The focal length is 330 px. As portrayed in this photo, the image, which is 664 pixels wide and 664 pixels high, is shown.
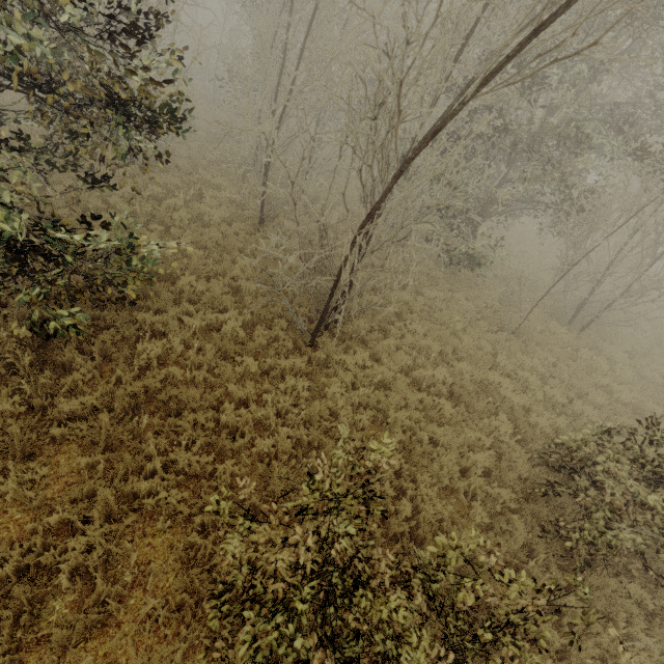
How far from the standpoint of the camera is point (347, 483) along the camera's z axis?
2.71 metres

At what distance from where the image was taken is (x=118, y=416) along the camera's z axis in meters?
4.97

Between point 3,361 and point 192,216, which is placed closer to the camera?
point 3,361

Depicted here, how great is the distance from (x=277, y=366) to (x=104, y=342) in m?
3.26

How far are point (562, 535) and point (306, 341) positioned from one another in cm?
626

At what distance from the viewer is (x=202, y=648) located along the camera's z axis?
388 centimetres

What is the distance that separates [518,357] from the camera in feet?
34.2

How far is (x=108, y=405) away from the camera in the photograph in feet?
17.3

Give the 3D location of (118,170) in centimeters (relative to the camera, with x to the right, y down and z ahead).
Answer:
(-741, -560, 1153)

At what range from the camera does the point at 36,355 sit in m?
5.44

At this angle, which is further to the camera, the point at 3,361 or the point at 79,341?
the point at 79,341

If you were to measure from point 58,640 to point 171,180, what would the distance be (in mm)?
12637

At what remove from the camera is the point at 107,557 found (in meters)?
4.07

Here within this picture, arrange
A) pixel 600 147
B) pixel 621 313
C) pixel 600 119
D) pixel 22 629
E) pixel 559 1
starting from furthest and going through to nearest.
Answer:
pixel 621 313 → pixel 600 147 → pixel 600 119 → pixel 559 1 → pixel 22 629

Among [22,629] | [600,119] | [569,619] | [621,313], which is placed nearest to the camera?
[22,629]

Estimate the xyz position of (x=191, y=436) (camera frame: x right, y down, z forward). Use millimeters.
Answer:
(-2307, 1711, 5449)

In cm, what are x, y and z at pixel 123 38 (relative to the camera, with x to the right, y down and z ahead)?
(-264, -372, 422)

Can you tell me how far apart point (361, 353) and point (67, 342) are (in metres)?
6.00

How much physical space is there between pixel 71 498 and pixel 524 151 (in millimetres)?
14003

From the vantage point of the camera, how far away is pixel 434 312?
1162 cm

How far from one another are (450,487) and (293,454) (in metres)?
3.11

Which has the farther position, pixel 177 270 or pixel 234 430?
pixel 177 270

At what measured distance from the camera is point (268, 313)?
802 cm
